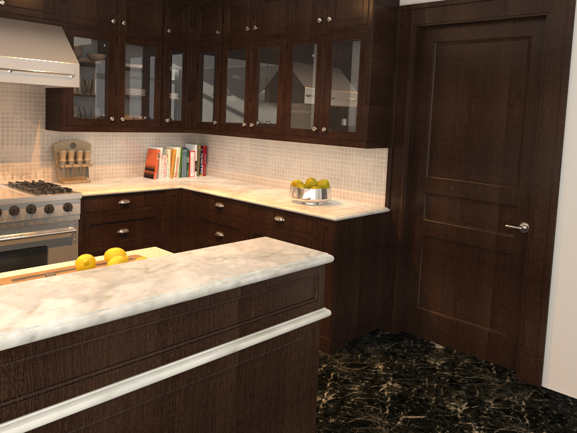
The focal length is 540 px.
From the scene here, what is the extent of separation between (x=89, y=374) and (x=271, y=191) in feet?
10.6

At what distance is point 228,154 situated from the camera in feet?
16.6

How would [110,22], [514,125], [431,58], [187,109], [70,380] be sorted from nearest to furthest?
[70,380] < [514,125] < [431,58] < [110,22] < [187,109]

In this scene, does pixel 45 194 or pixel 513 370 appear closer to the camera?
pixel 513 370

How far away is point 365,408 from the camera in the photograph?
2965 mm

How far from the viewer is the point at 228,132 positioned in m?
4.56

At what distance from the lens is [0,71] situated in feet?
11.2

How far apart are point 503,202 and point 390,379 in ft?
4.25

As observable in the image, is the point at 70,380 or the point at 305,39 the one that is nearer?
the point at 70,380

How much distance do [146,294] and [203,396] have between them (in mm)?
364

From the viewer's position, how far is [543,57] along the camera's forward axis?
3.02 m

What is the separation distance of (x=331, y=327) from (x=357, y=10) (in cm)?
212

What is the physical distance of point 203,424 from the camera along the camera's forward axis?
1.52 meters

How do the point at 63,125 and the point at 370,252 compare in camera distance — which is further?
the point at 63,125

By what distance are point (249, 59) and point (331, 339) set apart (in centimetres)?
228

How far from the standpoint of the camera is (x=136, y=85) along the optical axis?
4.45 metres

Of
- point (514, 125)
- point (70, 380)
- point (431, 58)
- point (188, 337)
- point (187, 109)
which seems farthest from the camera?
point (187, 109)

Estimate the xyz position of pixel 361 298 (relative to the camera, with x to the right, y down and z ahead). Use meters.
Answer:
(0.51, 0.57, 3.81)

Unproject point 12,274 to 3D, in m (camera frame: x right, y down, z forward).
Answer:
(-1.02, 0.21, 2.02)

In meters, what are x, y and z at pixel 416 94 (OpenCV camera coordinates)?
(0.90, -0.85, 3.68)

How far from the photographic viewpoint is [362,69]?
3533 mm

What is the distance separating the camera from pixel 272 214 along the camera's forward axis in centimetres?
385

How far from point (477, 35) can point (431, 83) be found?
1.41 feet
